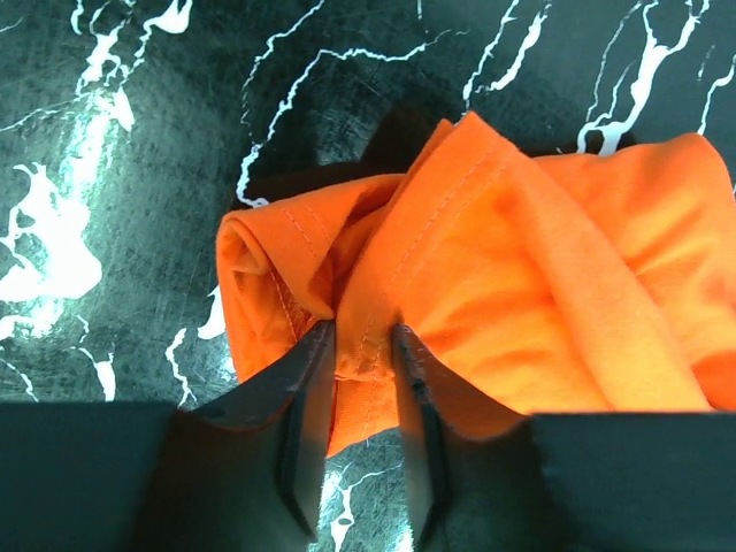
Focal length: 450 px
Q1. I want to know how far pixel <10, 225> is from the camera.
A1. 12.3 centimeters

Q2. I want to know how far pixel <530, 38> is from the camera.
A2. 14.5 centimeters

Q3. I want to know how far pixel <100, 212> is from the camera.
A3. 12.9 centimeters

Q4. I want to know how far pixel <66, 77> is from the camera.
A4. 11.4 centimeters

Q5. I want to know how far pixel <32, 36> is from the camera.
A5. 10.9 centimeters

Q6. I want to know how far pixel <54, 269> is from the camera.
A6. 13.1 centimeters

